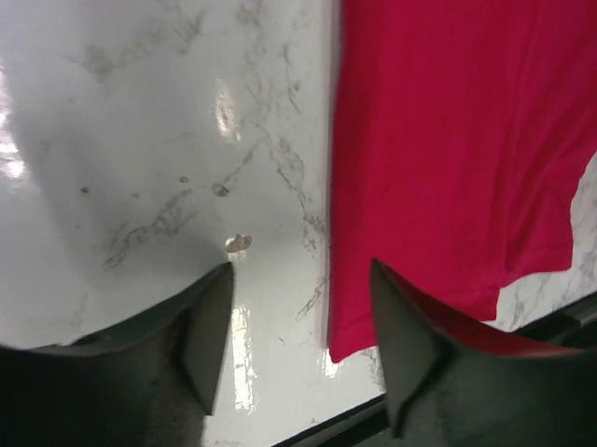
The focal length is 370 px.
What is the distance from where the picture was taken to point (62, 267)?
0.398 feet

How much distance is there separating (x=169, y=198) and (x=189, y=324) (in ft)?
0.181

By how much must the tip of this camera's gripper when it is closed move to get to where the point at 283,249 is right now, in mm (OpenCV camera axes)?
(-7, -8, 13)

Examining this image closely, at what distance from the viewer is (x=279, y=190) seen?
149 mm

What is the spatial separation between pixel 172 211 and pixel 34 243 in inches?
1.68

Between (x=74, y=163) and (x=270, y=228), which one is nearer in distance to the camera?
(x=74, y=163)

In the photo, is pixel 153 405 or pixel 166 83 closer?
pixel 153 405

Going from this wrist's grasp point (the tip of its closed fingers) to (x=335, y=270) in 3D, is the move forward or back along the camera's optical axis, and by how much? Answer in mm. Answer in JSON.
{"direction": "forward", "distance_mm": 29}

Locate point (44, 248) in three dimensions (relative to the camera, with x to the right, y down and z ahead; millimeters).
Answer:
(-83, 7, 116)

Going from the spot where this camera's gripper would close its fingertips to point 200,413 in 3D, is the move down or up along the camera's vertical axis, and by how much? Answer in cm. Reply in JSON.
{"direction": "down", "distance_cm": 3.3}

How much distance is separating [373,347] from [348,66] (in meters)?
0.163

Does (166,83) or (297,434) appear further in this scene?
(297,434)

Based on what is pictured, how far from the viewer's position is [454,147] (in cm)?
18.3

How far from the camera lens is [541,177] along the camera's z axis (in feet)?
0.754

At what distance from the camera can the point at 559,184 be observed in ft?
0.812

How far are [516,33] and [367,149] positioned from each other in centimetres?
9.5

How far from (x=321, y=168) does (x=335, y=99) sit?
2.8 cm

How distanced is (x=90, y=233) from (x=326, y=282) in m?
0.107

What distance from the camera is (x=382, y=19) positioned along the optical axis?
138 millimetres

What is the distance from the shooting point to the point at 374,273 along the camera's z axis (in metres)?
0.136

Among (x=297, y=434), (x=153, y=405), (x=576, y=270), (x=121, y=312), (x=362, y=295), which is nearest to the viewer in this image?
(x=153, y=405)

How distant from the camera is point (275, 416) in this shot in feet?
0.677

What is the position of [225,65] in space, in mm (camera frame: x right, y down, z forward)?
(-26, -53, 121)

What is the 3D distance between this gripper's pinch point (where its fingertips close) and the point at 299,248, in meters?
0.019

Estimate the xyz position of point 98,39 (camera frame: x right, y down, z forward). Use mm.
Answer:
(-58, -53, 102)

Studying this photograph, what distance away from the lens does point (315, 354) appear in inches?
7.91

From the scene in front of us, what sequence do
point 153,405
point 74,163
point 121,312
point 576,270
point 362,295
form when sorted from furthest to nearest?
point 576,270
point 362,295
point 121,312
point 74,163
point 153,405
